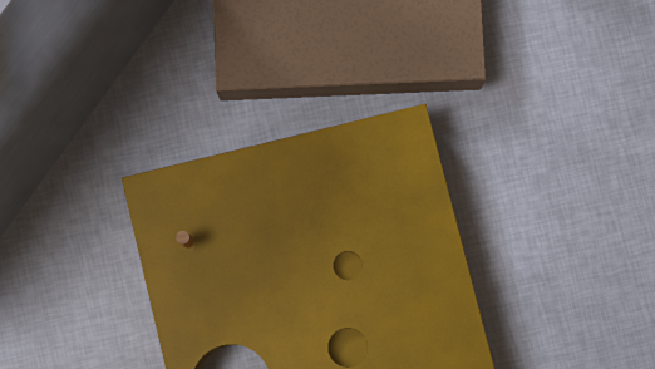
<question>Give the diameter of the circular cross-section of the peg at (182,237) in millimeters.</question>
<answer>7</answer>
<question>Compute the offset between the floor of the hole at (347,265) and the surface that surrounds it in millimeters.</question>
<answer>5</answer>
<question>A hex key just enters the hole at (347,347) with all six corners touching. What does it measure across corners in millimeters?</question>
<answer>21</answer>
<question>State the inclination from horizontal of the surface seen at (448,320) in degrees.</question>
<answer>0</answer>
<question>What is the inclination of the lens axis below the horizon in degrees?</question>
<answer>80</answer>
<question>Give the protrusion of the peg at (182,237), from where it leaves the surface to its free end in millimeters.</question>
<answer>19</answer>
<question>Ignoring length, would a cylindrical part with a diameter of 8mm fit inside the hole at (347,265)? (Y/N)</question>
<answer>Y</answer>
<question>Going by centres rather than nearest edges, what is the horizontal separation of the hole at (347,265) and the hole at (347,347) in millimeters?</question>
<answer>44</answer>
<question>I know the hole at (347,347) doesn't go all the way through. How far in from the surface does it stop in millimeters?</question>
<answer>7</answer>
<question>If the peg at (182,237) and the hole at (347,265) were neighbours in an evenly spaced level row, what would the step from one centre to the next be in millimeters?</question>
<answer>86</answer>
